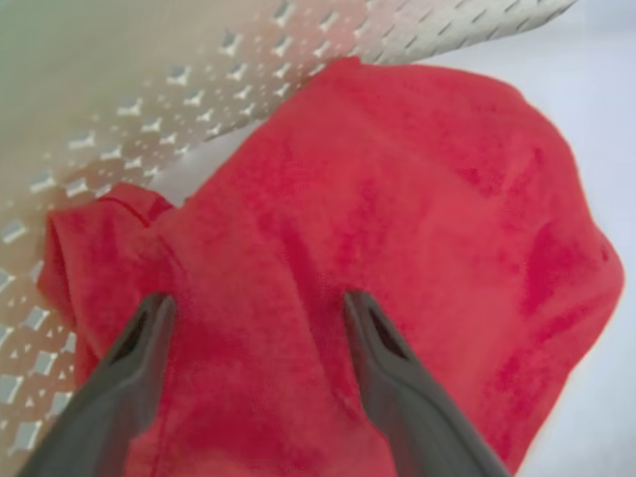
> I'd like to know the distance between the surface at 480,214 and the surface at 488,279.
Approx. 2.1cm.
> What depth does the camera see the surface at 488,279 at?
Approx. 14.7cm.
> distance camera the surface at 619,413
Approx. 18.0cm.
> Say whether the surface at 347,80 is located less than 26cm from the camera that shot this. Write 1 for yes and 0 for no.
1
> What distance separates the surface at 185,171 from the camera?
Approx. 13.7cm.
